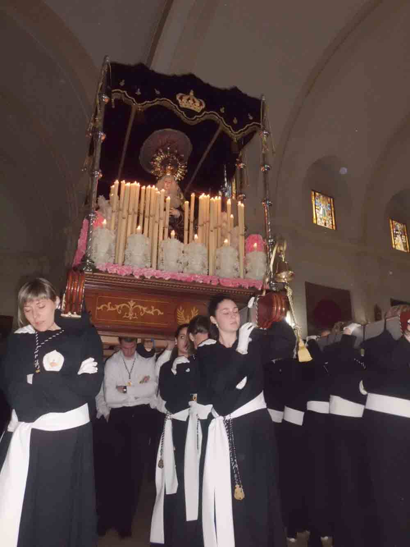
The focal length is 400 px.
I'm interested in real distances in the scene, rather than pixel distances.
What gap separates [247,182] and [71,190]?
6.80 meters

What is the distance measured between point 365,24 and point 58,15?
6574mm

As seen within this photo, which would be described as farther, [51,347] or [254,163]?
[254,163]

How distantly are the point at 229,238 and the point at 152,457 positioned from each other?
3971 millimetres

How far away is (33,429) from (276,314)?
5.76 ft

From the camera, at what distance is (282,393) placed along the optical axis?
169 inches

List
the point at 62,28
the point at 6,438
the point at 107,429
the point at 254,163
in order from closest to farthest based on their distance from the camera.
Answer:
the point at 6,438, the point at 107,429, the point at 62,28, the point at 254,163

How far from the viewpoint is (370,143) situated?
11.8 m

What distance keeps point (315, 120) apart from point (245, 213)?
140 inches

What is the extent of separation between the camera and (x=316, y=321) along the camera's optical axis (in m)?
11.0

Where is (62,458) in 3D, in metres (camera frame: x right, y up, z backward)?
(-0.86, -1.11, -2.39)

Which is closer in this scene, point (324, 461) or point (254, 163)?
point (324, 461)

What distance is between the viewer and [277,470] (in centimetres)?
271

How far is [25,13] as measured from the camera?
25.6 feet

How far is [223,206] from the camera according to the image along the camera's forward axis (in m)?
6.29

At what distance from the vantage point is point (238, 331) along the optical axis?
309cm

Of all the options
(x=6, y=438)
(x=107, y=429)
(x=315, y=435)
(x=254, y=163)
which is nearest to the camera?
(x=6, y=438)

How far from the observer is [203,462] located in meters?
2.82

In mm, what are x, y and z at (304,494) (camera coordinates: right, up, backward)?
(963, -2145, -3859)

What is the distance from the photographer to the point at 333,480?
11.1ft

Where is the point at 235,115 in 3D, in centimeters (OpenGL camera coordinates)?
(36, 185, -463)

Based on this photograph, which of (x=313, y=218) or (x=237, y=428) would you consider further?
(x=313, y=218)

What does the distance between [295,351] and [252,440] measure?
904 mm
